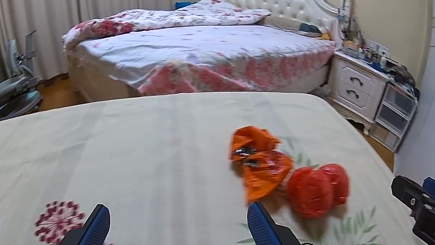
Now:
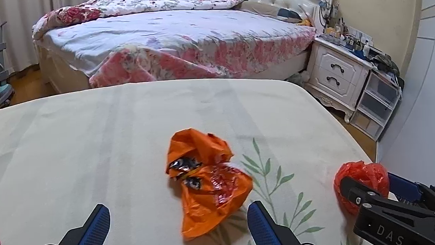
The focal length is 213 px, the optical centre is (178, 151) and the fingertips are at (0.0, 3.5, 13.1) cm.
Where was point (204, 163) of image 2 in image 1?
[260, 149]
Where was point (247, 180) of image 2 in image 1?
[290, 161]
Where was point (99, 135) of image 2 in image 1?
[167, 133]
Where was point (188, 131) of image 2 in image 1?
[247, 128]
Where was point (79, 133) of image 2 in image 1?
[148, 131]
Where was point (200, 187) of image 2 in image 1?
[259, 165]
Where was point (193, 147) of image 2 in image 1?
[252, 139]
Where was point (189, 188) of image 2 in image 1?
[250, 167]
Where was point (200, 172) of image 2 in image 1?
[258, 155]
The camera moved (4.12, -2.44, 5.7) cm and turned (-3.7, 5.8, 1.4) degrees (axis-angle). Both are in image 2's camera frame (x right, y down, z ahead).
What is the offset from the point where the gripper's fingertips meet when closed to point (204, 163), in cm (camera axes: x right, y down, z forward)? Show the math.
Match in image 1: (260, 149)
Lens distortion: too large to triangulate
Depth ≈ 14.6 cm
Right of the camera = (x − centre x) × depth ÷ focal length = (204 − 178) × 14.6 ÷ 213 = 1.8 cm
Down from the camera = (y − centre y) × depth ÷ focal length = (163 − 151) × 14.6 ÷ 213 = 0.8 cm
Offset = (right, down, depth) − fingertips = (1.8, 0.8, 14.6) − (0.0, 3.5, 13.1) = (1.8, -2.7, 1.5) cm
Between the fingers? no
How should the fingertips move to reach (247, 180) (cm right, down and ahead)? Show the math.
Match in image 1: (290, 161)
Lens distortion: large, but it mostly cancels out here
Corrected for the turn = (290, 161) rotated by (3.7, -5.8, -1.4) degrees = (264, 145)
Shift in y = 145 − 180 = -35 px
Pixels from centre = 145 − 151 = -6 px
Depth = (focal length × move down − pixels from centre × move ahead) ÷ shift = (213 × (-2.44) − (-6) × 5.7) ÷ (-35) = (-519.72 − (-34.2)) ÷ (-35) = -485.52 ÷ (-35) = 13.9 cm
Right of the camera ≈ 4.8 cm
Down from the camera ≈ 2.0 cm
Offset = (right, down, depth) − fingertips = (4.8, 2.0, 13.9) − (0.0, 3.5, 13.1) = (4.8, -1.5, 0.8) cm
Between the fingers? maybe
